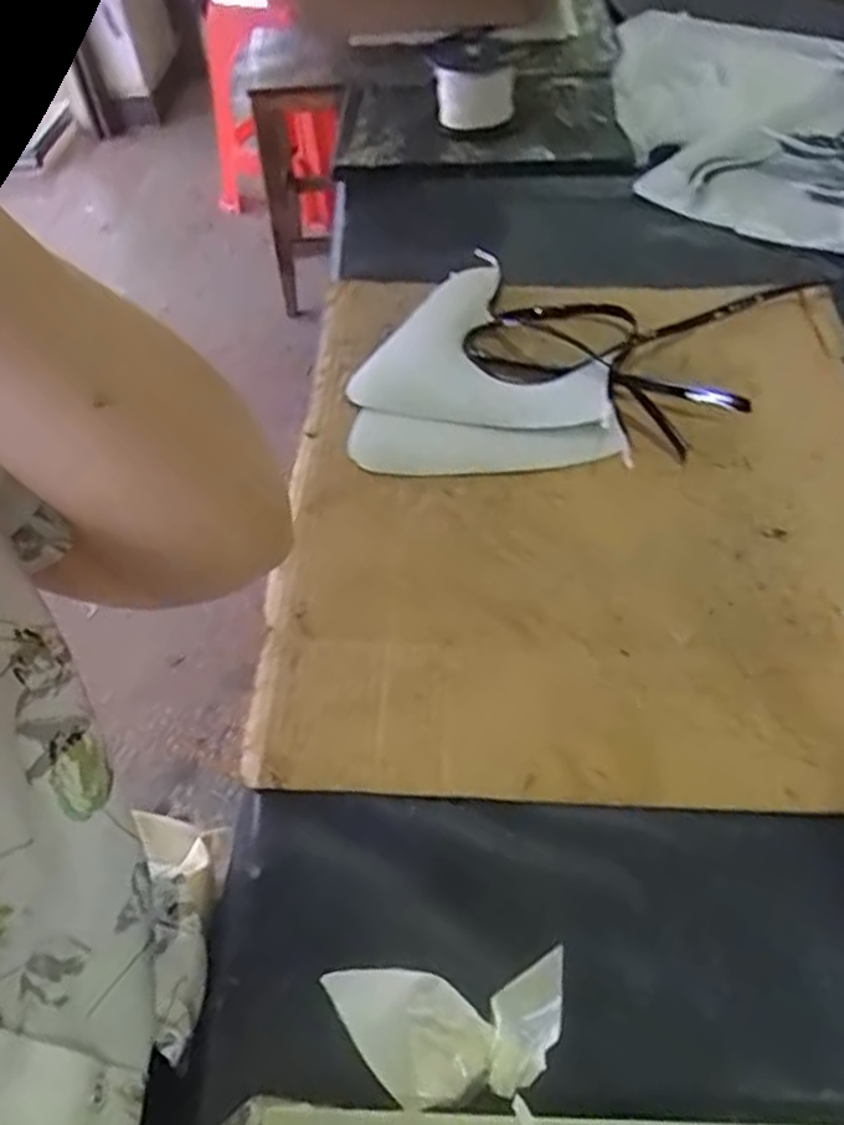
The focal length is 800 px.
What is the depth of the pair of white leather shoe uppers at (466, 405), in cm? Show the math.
Edge pixels: (347, 445), (627, 445)
Physical size ≈ 19.6 cm
Size in the image = 627 - 347 = 280 px
Distance from the camera = focal length × physical size / size in the image = 800 × 19.6 / 280 = 56.0 cm
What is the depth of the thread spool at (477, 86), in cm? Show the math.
Edge pixels: (470, 40), (470, 133)
Physical size ≈ 8.9 cm
Size in the image = 133 - 40 = 93 px
Distance from the camera = focal length × physical size / size in the image = 800 × 8.9 / 93 = 76.6 cm
